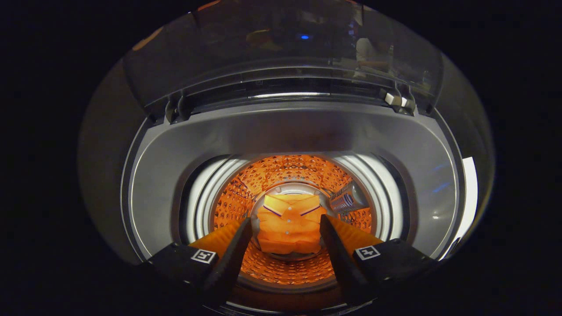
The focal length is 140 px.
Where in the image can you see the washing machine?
(175, 166)

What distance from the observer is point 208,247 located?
0.078 m

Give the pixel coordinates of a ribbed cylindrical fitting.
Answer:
(346,199)

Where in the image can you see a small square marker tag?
(203, 256)
